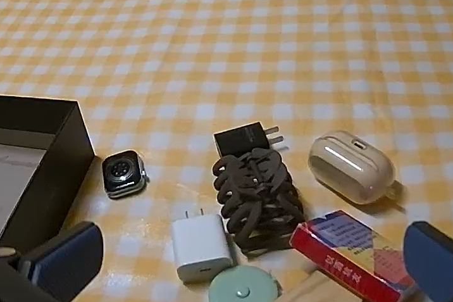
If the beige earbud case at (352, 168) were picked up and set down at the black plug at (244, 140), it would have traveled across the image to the left.
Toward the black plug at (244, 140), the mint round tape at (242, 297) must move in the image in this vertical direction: up.
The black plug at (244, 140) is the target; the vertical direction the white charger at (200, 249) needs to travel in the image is up.
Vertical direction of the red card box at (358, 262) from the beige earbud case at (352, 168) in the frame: down
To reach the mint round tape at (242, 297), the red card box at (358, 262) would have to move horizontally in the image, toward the left.
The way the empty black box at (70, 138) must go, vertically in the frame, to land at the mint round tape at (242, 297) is down.
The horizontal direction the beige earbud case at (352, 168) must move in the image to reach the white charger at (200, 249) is left.
